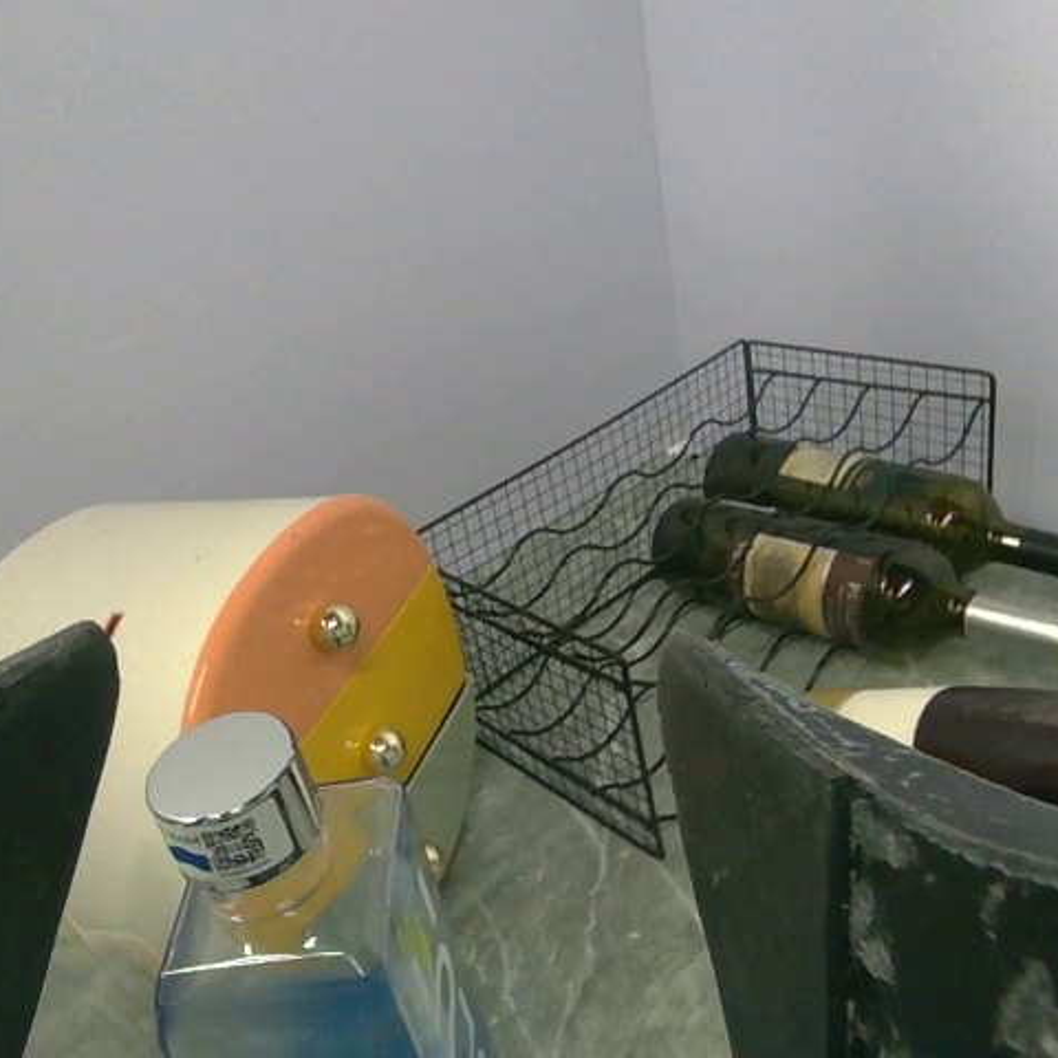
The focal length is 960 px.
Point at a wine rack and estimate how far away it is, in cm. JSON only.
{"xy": [565, 605], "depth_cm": 75.8}
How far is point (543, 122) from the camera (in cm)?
77.9
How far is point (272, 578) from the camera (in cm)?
40.3
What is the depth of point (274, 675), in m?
0.40
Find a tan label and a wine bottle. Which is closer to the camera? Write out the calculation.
Tan label: pixel (812, 463), depth ≈ 71.0 cm
Wine bottle: pixel (856, 585), depth ≈ 59.0 cm
Depths: 59.0 < 71.0
Closer: wine bottle
